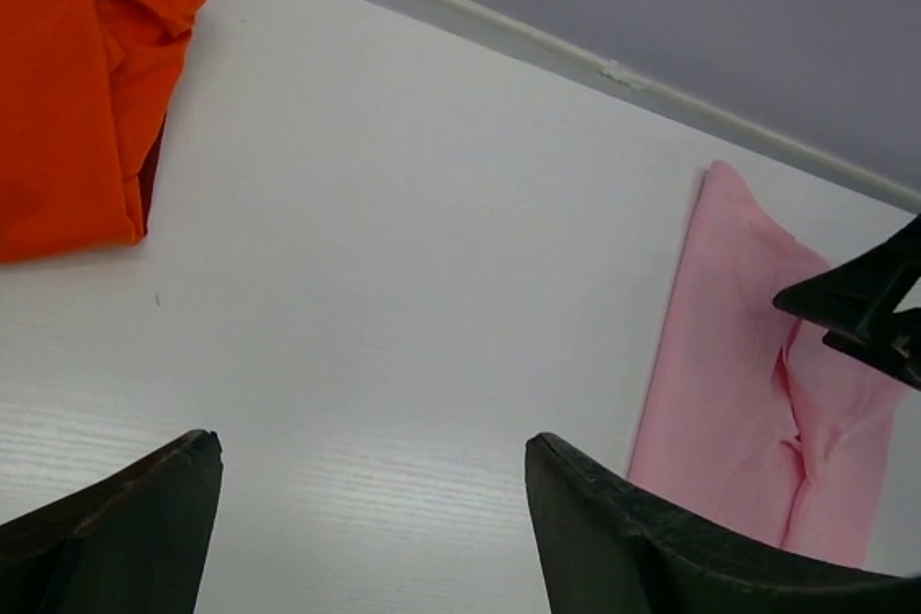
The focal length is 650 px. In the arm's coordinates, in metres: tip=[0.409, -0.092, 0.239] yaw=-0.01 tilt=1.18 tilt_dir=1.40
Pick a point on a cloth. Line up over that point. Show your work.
Cloth: pixel (23, 86)
Where the gripper would land: (237, 500)
Offset right in the image ≈ -0.119 m
Offset up in the image ≈ 0.183 m
Image right, in the arm's axes = (cos(yaw), sin(yaw)) = (cos(-0.01), sin(-0.01)) = (1.000, -0.010)
Image up, in the arm's axes = (-sin(yaw), cos(yaw)) = (0.010, 1.000)
Move = offset right × image right + offset up × image up = -0.119 × (1.000, -0.010) + 0.183 × (0.010, 1.000) = (-0.117, 0.184) m
New position = tip + move = (0.409, -0.092) + (-0.117, 0.184) = (0.292, 0.092) m
Distance to move = √((-0.117)² + 0.184²) = 0.218 m
Lined up before moving (within 0.02 m)? 0.218 ≥ 0.02, so no
